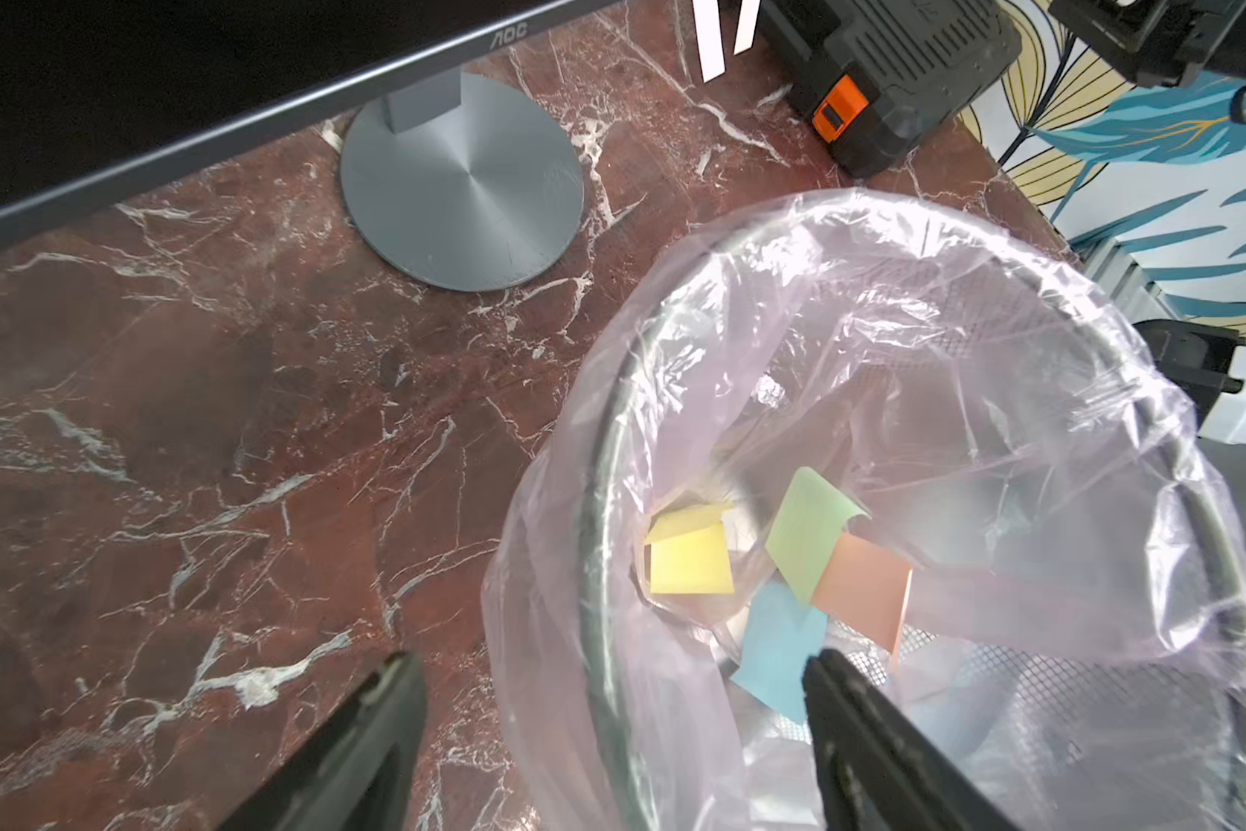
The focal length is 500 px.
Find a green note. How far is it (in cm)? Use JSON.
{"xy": [815, 511], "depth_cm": 29.9}
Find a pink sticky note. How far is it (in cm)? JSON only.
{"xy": [864, 582], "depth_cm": 26.7}
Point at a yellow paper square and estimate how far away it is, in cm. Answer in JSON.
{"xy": [691, 567], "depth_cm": 30.6}
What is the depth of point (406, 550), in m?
0.351
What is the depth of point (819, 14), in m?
0.523
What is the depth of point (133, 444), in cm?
32.7
